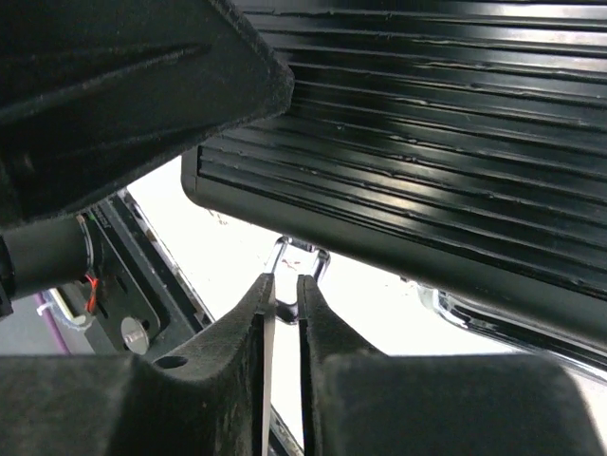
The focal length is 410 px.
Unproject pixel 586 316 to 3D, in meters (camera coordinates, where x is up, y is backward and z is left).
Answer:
(-0.021, -0.097, -0.067)

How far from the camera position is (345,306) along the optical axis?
0.682ft

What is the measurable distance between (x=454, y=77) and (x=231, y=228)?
0.160m

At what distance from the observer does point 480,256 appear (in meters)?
0.108

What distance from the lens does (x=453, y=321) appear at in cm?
17.1

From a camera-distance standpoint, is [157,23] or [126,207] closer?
[157,23]

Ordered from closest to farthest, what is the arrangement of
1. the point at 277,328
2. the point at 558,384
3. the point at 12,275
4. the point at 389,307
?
the point at 558,384, the point at 389,307, the point at 277,328, the point at 12,275

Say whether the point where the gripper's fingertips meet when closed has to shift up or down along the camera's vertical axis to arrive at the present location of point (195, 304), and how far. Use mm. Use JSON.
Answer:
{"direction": "down", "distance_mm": 31}

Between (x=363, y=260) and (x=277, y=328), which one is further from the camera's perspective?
(x=277, y=328)

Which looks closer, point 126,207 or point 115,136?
point 115,136

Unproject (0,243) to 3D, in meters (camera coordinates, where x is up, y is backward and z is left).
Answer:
(-0.010, -0.258, 0.192)

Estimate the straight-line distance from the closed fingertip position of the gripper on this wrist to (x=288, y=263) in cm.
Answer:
7.2

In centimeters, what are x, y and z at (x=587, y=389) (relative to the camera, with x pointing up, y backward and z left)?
(-6.2, -15.7, -11.0)

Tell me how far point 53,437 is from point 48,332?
1.390 ft

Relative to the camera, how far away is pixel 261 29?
0.444ft

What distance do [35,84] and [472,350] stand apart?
0.587ft

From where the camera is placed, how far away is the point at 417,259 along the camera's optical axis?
0.117 m

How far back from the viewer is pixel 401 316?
0.193 m

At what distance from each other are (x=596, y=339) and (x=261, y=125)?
0.111 metres

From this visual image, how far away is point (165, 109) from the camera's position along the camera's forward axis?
9.3 centimetres

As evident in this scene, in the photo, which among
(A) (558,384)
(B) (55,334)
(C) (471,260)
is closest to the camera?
(A) (558,384)

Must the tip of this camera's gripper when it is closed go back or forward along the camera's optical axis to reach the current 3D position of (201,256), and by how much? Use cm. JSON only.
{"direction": "forward", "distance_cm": 10.9}

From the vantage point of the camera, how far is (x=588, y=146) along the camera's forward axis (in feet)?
0.301

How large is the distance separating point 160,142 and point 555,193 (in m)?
0.094

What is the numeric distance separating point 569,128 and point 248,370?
8.8 cm

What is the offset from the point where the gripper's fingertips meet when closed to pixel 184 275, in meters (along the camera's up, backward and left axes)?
(-0.011, -0.122, 0.073)

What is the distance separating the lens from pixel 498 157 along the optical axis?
10.2 cm
